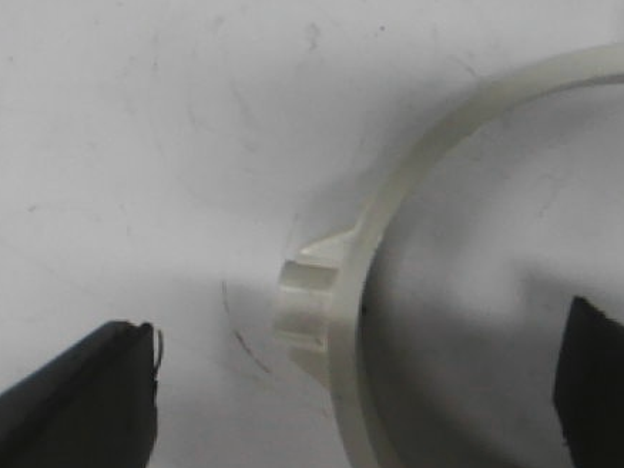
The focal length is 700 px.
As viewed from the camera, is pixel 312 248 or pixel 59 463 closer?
pixel 59 463

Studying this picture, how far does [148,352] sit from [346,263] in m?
0.044

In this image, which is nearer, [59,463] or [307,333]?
[59,463]

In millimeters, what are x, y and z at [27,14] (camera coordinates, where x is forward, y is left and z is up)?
(163, 65, 50)

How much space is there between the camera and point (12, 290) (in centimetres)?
17.0

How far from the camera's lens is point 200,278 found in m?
0.163

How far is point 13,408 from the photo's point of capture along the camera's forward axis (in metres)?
0.084

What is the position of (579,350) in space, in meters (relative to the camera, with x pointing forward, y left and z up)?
(0.114, -0.044, -0.019)

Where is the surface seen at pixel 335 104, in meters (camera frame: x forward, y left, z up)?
(0.155, -0.005, 0.029)

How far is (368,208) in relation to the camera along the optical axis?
0.475ft

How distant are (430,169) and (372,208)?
1.8 cm

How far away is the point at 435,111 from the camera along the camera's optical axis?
0.497 ft

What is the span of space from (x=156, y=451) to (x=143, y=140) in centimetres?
7.2

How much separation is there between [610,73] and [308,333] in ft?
0.267

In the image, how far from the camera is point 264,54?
0.156m

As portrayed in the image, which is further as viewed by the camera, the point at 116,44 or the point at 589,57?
the point at 116,44

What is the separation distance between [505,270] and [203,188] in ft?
0.231

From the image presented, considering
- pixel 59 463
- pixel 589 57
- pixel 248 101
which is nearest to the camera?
pixel 59 463

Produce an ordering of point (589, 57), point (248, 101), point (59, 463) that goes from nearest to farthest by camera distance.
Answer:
point (59, 463)
point (589, 57)
point (248, 101)

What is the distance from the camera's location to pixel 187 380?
16.5 cm

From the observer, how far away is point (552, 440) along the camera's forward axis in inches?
6.06

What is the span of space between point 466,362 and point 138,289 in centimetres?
7.6

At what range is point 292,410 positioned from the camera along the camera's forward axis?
16.2cm
